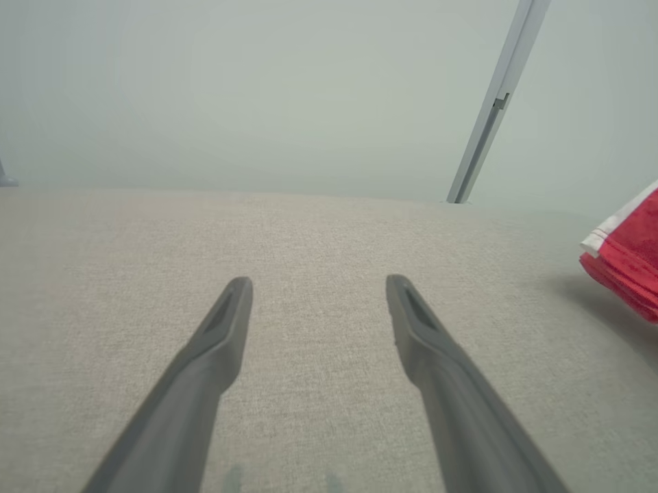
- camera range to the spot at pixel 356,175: 76.2 centimetres
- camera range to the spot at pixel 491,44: 67.9 centimetres
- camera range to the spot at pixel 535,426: 19.5 centimetres
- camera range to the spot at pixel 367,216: 40.0 centimetres
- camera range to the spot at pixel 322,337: 22.5 centimetres
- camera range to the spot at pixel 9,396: 15.9 centimetres
